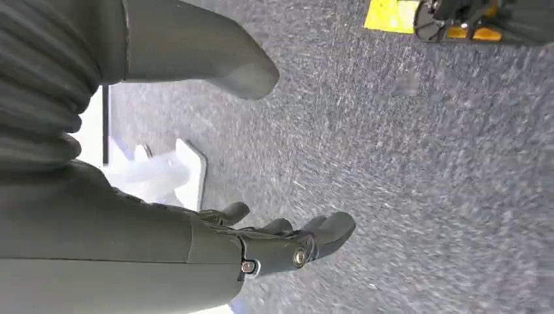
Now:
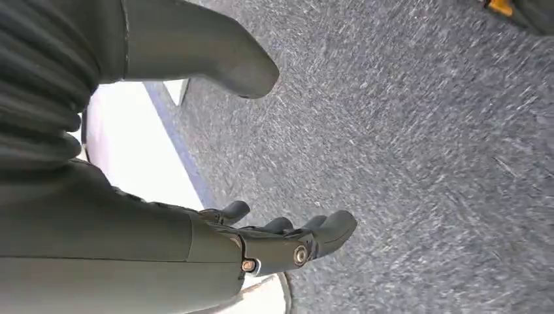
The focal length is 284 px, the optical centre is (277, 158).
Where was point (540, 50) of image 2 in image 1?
[549, 57]
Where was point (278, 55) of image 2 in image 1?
[284, 143]
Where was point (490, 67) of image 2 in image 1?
[504, 88]
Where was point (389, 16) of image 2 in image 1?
[380, 76]
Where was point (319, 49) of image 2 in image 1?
[322, 125]
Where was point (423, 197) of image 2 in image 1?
[498, 245]
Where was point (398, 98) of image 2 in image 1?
[420, 146]
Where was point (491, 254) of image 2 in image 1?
out of view
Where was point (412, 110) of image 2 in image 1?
[441, 153]
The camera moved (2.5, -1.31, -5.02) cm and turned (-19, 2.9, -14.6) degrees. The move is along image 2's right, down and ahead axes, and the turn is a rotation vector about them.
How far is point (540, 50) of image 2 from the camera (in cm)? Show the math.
Match in image 1: (549, 57)
Lens distortion: small
Corrected for the turn = (549, 57) rotated by (19, -2.9, 14.6) degrees = (589, 27)
Parallax in x = 589 − 540 = 49 px
Pixels from centre = 589 − 277 = 312 px
Depth = (focal length × move right − pixels from centre × move ahead) ÷ parallax = (284 × 2.5 − 312 × (-5.02)) ÷ 49 = (710 − (-1566.24)) ÷ 49 = 2276.24 ÷ 49 = 46.5 cm
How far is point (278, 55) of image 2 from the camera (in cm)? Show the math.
Match in image 1: (284, 143)
Lens distortion: small
Corrected for the turn = (284, 143) rotated by (19, -2.9, 14.6) degrees = (286, 45)
Parallax in y = 45 − 55 = -10 px
Pixels from centre = 45 − 158 = -113 px
Depth = (focal length × move down − pixels from centre × move ahead) ÷ parallax = (284 × (-1.31) − (-113) × (-5.02)) ÷ (-10) = (-372.04 − 567.26) ÷ (-10) = -939.3 ÷ (-10) = 93.9 cm
